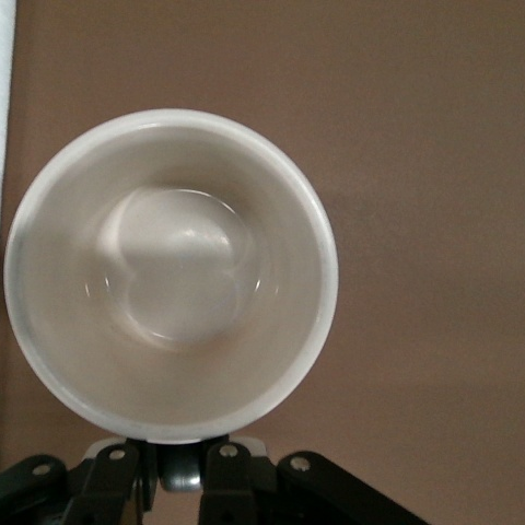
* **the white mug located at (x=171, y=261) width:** 3.9 in.
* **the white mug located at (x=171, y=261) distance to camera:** 6.9 in.
